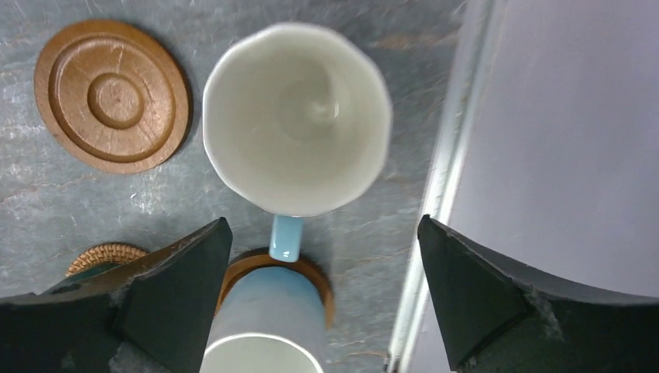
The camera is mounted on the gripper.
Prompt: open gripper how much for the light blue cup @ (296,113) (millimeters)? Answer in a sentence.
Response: The light blue cup @ (296,113) is approximately 82 mm in width.

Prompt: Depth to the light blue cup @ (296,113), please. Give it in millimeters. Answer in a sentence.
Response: Along the camera's viewing axis, the light blue cup @ (296,113) is 253 mm out.

